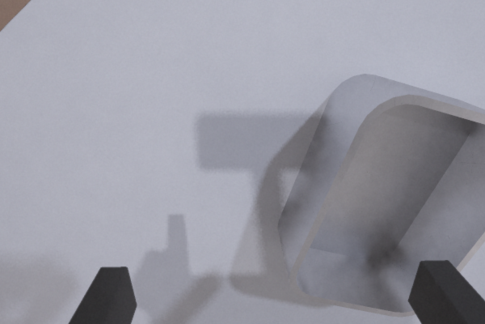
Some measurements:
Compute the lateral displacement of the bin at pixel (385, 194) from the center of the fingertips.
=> Right by 3.6 inches
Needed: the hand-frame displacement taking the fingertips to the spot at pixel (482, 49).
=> Right by 5.0 inches, up by 2.6 inches, forward by 4.4 inches
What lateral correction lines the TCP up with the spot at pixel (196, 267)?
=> Left by 1.7 inches
